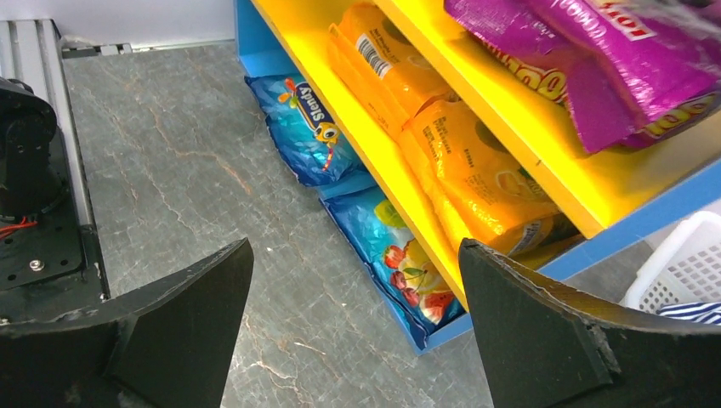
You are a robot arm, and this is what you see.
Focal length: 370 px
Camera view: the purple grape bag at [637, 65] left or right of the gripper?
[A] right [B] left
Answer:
[A]
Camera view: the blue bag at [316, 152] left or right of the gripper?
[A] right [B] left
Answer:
[B]
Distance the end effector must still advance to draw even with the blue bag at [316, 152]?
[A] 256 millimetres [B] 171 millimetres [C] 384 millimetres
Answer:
[A]
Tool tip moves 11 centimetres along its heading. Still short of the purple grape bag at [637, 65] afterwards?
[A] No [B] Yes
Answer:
[A]
